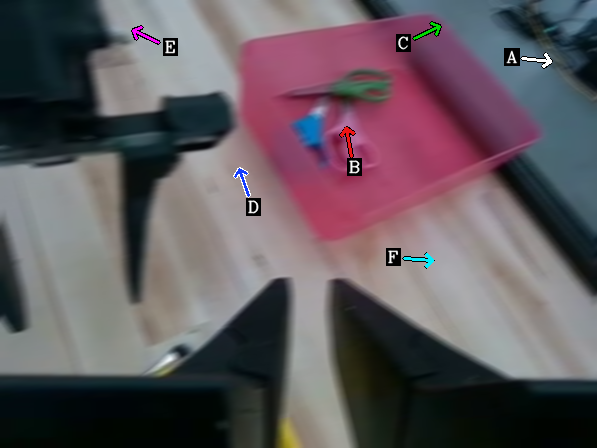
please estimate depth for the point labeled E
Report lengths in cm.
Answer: 41
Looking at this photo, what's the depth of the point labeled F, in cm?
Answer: 38
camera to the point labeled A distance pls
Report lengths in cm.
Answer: 256
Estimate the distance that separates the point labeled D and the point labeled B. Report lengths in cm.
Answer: 12
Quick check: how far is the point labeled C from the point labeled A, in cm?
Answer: 263
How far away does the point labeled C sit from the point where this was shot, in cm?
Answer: 46
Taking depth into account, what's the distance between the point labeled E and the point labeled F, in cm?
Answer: 38
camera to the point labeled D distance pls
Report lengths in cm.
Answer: 37
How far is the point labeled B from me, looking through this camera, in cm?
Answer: 41
